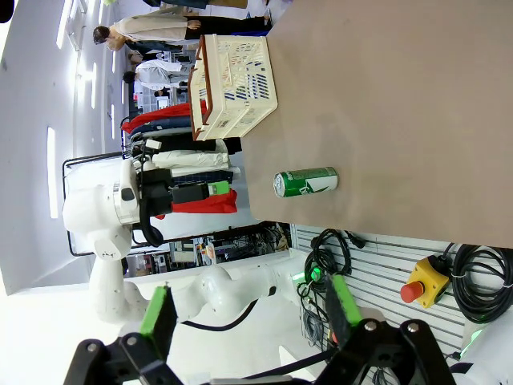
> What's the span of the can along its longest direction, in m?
roughly 0.14 meters
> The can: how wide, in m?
roughly 0.05 meters
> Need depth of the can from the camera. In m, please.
roughly 0.57 meters
